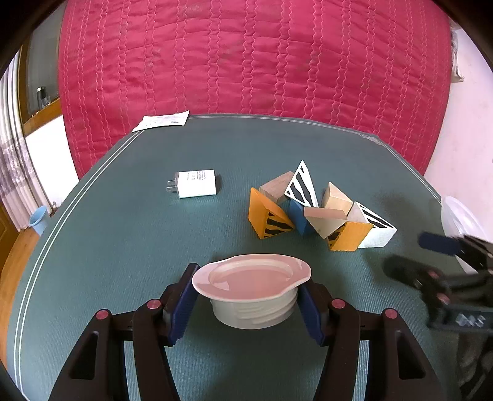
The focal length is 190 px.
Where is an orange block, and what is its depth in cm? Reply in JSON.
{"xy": [269, 220], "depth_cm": 16.1}
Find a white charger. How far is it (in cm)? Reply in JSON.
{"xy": [199, 183], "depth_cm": 20.3}
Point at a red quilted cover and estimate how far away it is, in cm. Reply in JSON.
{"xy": [131, 74], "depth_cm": 38.4}
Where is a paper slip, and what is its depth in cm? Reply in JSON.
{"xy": [178, 118], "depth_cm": 43.5}
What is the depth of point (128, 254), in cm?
15.2
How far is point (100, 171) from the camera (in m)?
0.257
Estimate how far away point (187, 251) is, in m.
0.162
